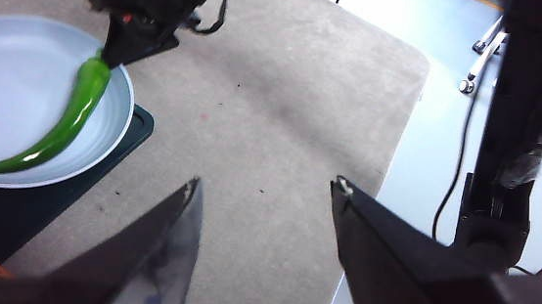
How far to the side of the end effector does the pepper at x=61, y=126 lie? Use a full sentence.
Relative to the jaws, the side-to-side position of the pepper at x=61, y=126 is 22 centimetres to the left.
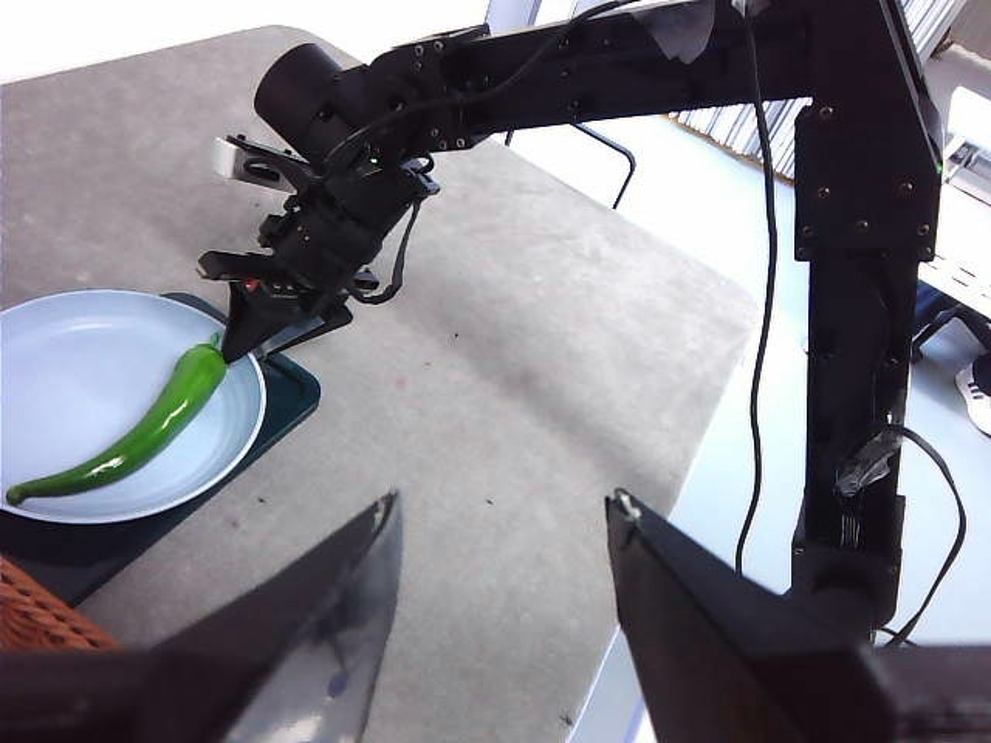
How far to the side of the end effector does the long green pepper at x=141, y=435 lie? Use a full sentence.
Relative to the jaws, the side-to-side position of the long green pepper at x=141, y=435 is 25 centimetres to the left.
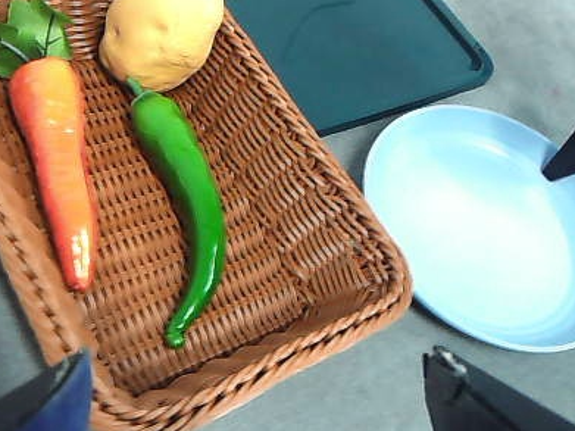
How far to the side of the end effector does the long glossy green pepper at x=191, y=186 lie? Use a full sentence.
Relative to the jaws, the side-to-side position of the long glossy green pepper at x=191, y=186 is 4 centimetres to the left.
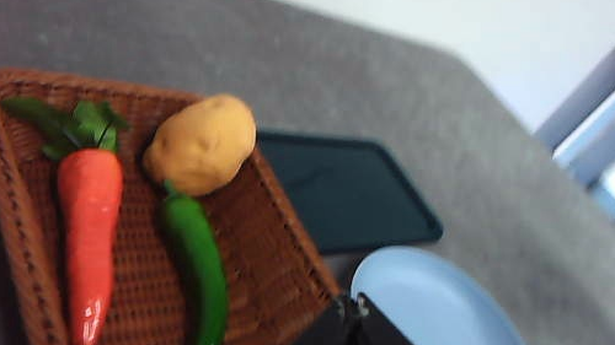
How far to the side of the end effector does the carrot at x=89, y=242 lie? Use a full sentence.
Relative to the jaws, the side-to-side position of the carrot at x=89, y=242 is 16 centimetres to the left.
